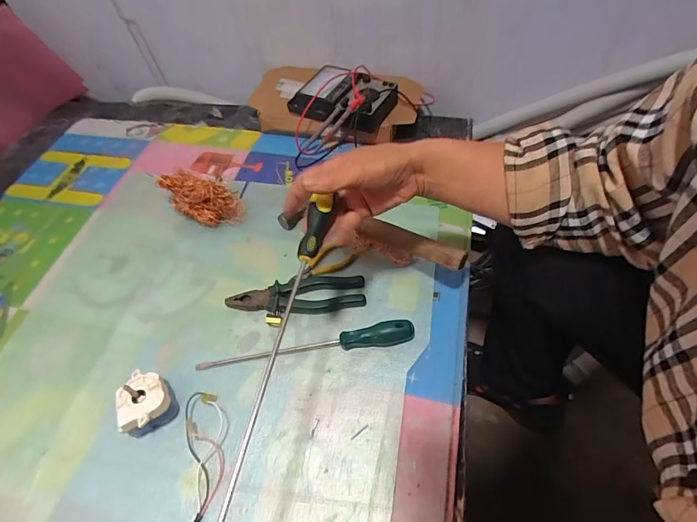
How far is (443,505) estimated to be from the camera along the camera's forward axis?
422mm

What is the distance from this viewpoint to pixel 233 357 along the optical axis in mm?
521

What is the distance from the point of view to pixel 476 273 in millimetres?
898

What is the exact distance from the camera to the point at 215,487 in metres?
0.44

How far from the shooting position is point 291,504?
1.410ft

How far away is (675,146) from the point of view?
271mm

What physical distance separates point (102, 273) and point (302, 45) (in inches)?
22.10

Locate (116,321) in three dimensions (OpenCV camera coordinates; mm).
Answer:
(-334, 88, 562)

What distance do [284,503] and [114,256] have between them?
0.45m

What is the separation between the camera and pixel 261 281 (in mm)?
593

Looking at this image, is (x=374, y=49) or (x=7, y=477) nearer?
(x=7, y=477)

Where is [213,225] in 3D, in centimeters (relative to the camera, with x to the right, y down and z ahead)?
(-22.1, -5.7, 64.2)

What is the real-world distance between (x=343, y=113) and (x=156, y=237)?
1.243ft

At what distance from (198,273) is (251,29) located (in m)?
0.45

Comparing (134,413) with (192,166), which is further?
(192,166)

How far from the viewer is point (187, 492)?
44.2cm

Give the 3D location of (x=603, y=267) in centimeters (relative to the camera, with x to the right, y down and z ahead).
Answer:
(25.8, 0.7, 40.7)

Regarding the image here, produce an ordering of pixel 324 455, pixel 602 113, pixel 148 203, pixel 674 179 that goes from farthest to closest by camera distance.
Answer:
pixel 602 113, pixel 148 203, pixel 324 455, pixel 674 179

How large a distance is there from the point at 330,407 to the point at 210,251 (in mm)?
306

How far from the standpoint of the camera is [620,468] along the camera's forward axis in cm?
61.0

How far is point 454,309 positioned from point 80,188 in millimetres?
696

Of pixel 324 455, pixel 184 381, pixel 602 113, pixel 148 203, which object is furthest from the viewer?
pixel 602 113
